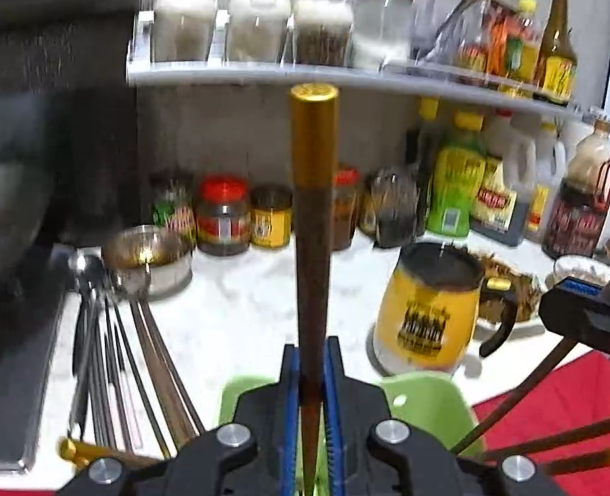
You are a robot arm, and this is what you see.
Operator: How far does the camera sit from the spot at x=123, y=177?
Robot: 57.4 cm
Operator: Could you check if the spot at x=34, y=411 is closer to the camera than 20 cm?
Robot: no
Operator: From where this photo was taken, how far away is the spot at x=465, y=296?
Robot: 35.3 cm
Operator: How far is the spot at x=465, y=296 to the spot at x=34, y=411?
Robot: 42.7 cm
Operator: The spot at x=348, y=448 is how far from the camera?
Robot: 7.4 cm
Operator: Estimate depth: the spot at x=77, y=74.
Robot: 47.7 cm
